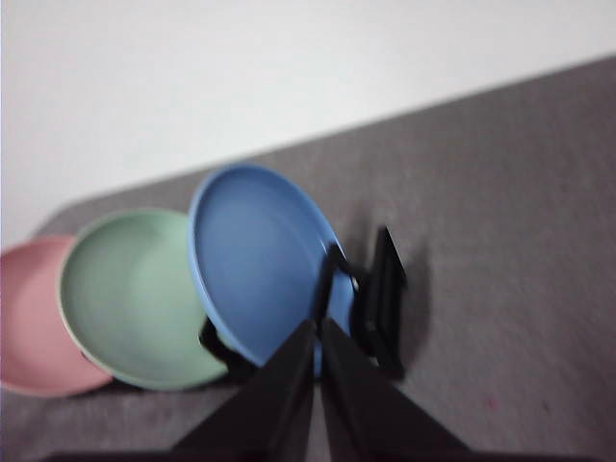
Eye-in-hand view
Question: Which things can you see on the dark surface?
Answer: Three plates and a rack

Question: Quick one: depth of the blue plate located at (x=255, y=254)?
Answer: 391 millimetres

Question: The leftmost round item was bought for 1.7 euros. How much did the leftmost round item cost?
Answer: 1.7 euros

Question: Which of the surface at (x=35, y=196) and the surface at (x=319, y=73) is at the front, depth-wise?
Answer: the surface at (x=319, y=73)

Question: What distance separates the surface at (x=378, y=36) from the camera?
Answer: 688 millimetres

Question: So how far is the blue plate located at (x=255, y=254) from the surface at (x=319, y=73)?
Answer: 464 millimetres

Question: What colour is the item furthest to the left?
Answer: Pink

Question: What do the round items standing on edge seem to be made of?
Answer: Plastic

